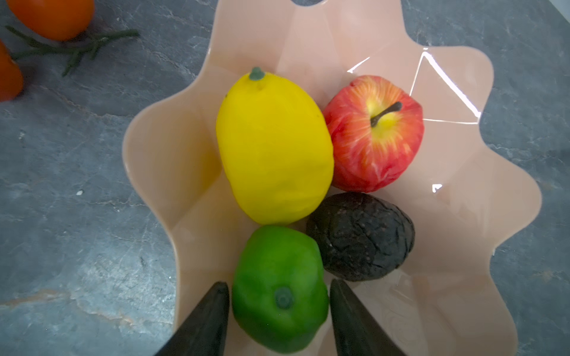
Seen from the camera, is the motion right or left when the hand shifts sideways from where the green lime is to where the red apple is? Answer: Right.
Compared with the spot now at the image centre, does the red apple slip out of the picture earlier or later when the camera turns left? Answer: Earlier.
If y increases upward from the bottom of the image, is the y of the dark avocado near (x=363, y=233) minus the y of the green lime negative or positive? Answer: Positive.
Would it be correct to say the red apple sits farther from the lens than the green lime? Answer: Yes.
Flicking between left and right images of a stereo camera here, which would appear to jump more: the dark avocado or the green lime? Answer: The green lime.
